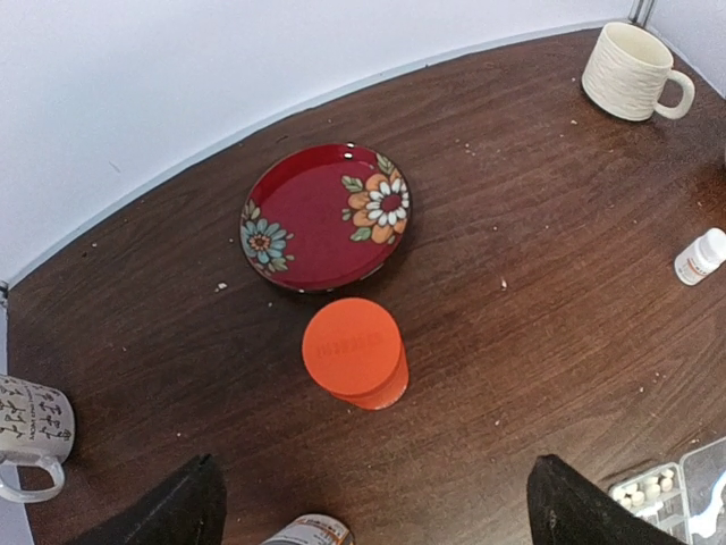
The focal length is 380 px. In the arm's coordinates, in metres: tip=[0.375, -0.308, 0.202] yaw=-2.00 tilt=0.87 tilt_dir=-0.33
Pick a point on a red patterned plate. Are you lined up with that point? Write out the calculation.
Red patterned plate: at (326, 215)
Spot straight below the gripper: (405, 462)
Gap right in the image ≈ -0.067 m
Gap up in the image ≈ 0.211 m
Image right, in the arm's axes = (cos(yaw), sin(yaw)) = (cos(-2.00), sin(-2.00)) = (-0.416, -0.909)
Image up, in the arm's axes = (-sin(yaw), cos(yaw)) = (0.909, -0.416)
Move = gap right × image right + gap up × image up = -0.067 × (-0.416, -0.909) + 0.211 × (0.909, -0.416) = (0.220, -0.027) m
New position = tip + move = (0.375, -0.308) + (0.220, -0.027) = (0.595, -0.335) m
Length of the move = √(0.220² + (-0.027)²) = 0.222 m
Lined up (within 0.02 m)? 0.222 ≥ 0.02, so no
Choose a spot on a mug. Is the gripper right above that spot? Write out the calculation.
Mug: at (629, 68)
Spot straight below the gripper: (405, 462)
Gap right in the image ≈ 0.260 m
Gap up in the image ≈ 0.348 m
Image right, in the arm's axes = (cos(yaw), sin(yaw)) = (cos(-2.00), sin(-2.00)) = (-0.416, -0.909)
Image up, in the arm's axes = (-sin(yaw), cos(yaw)) = (0.909, -0.416)
Move = gap right × image right + gap up × image up = 0.260 × (-0.416, -0.909) + 0.348 × (0.909, -0.416) = (0.208, -0.381) m
New position = tip + move = (0.375, -0.308) + (0.208, -0.381) = (0.583, -0.689) m
Length of the move = √(0.208² + (-0.381)²) = 0.434 m
Lined up (within 0.02 m)? 0.434 ≥ 0.02, so no
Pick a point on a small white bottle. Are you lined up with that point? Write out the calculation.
Small white bottle: at (705, 256)
Spot straight below the gripper: (405, 462)
Gap right in the image ≈ 0.271 m
Gap up in the image ≈ 0.137 m
Image right, in the arm's axes = (cos(yaw), sin(yaw)) = (cos(-2.00), sin(-2.00)) = (-0.416, -0.909)
Image up, in the arm's axes = (-sin(yaw), cos(yaw)) = (0.909, -0.416)
Move = gap right × image right + gap up × image up = 0.271 × (-0.416, -0.909) + 0.137 × (0.909, -0.416) = (0.012, -0.303) m
New position = tip + move = (0.375, -0.308) + (0.012, -0.303) = (0.387, -0.611) m
Length of the move = √(0.012² + (-0.303)²) = 0.303 m
Lined up (within 0.02 m)? 0.303 ≥ 0.02, so no
